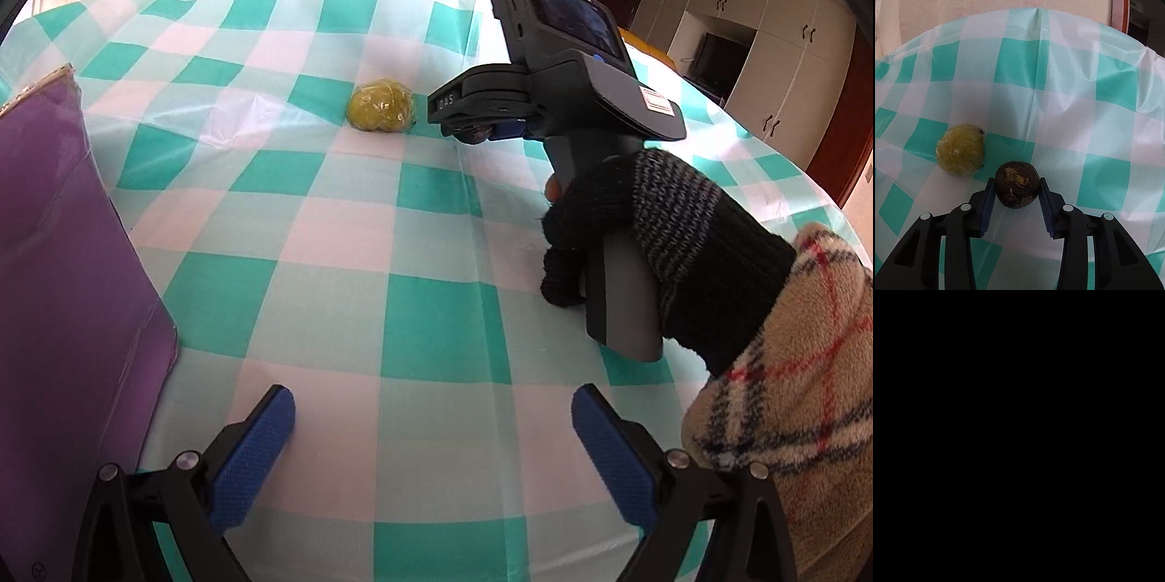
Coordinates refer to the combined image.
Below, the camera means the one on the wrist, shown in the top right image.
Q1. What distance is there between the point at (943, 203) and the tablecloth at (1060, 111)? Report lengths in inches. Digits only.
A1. 6.2

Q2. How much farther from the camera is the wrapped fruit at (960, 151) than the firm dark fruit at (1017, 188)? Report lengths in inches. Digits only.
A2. 0.9

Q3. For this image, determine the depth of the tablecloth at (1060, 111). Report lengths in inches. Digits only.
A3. 5.4

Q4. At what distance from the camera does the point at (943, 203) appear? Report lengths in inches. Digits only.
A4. 4.7

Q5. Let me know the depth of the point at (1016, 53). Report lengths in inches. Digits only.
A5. 4.9

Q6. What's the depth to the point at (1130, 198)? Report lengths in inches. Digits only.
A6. 4.2

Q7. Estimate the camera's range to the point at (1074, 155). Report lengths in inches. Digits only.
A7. 5.2

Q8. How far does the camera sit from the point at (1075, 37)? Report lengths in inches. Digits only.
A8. 4.1

